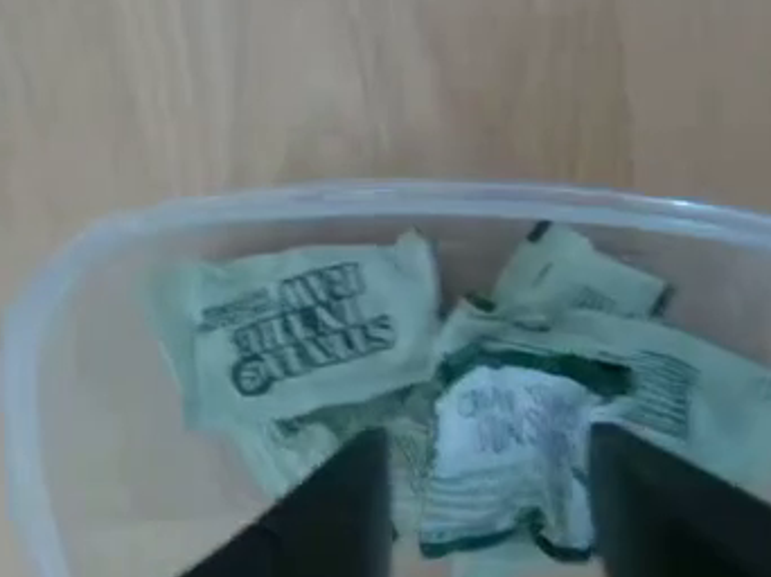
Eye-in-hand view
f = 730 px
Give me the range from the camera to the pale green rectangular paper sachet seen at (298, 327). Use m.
0.129 m.
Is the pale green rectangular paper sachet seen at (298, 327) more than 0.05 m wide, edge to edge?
No.
